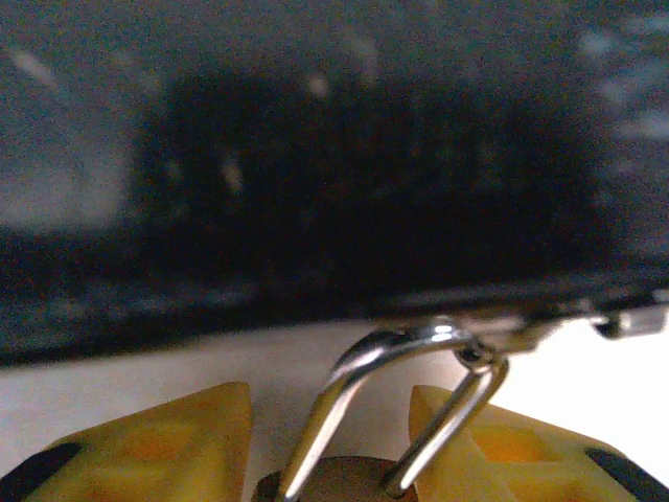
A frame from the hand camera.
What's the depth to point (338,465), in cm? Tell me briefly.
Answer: About 7.5 centimetres from the camera.
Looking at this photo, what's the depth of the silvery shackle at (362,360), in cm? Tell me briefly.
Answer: I'd estimate 5.4 centimetres.
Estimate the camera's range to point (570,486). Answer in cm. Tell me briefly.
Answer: 5.8 centimetres.
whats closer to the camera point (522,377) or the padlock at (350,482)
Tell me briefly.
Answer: I'd say the padlock at (350,482).
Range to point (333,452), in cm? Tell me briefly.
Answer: It's 9.8 centimetres away.
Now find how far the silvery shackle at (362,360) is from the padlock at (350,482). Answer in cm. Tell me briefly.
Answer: Around 3.2 centimetres.
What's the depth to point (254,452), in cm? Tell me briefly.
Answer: The camera is 9.6 centimetres from point (254,452).
